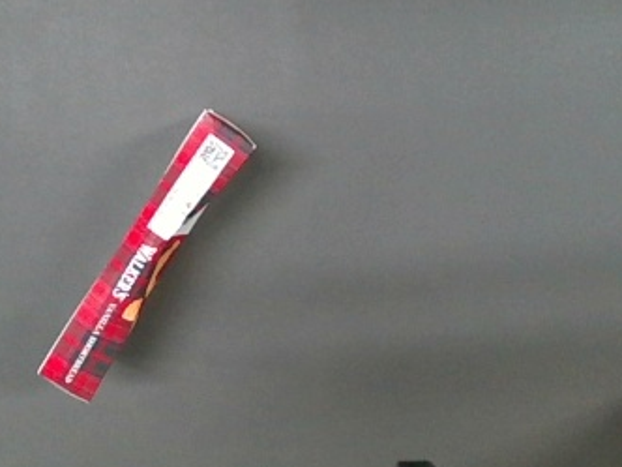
Depth estimate for the spot at [533, 462], please.
roughly 62.4 centimetres
Tell me the distance between the camera and the spot at [585, 329].
roughly 61.0 centimetres
Could you estimate how far the spot at [141, 404] is from the camera?
roughly 57.3 centimetres
Give the depth of the spot at [122, 94] relative to the camera.
roughly 53.5 centimetres
